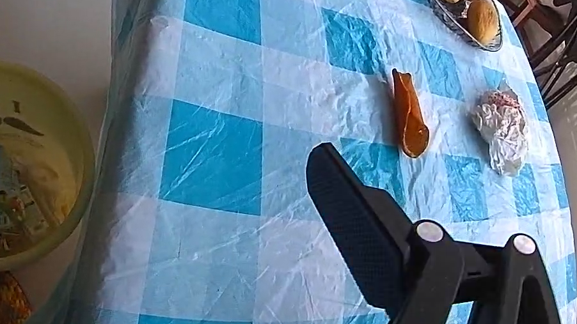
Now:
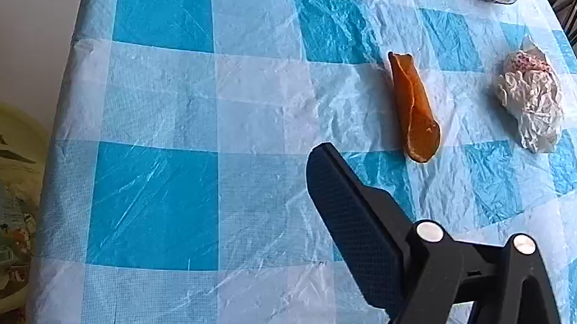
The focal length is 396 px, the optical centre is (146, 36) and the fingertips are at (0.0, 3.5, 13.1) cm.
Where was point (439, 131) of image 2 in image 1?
[427, 135]
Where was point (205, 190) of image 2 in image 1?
[252, 150]
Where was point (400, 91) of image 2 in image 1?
[399, 99]
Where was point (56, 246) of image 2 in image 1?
[133, 183]
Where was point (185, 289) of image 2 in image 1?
[235, 229]
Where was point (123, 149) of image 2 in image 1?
[191, 108]
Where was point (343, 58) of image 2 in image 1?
[357, 68]
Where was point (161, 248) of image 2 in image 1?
[218, 193]
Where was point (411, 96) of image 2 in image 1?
[408, 104]
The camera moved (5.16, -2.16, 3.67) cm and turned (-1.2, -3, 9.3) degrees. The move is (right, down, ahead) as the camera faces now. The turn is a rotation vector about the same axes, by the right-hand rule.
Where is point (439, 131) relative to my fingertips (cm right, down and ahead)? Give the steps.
In image 1: (427, 135)
Lens distortion: too large to triangulate
Depth: about 16.3 cm
Right of the camera: about 15.6 cm
Down from the camera: about 5.0 cm
From the fingertips = (right, down, depth) - fingertips = (15.6, 5.0, 16.3) - (0.0, 3.5, 13.1) = (15.6, 1.5, 3.2) cm
Would closing now pinch that exact spot? no
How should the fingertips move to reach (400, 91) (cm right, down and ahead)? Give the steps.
In image 1: (399, 99)
Lens distortion: too large to triangulate
Depth: about 19.1 cm
Right of the camera: about 14.5 cm
Down from the camera: about 3.1 cm
From the fingertips = (right, down, depth) - fingertips = (14.5, 3.1, 19.1) - (0.0, 3.5, 13.1) = (14.5, -0.4, 6.0) cm
Would closing now pinch that exact spot? no
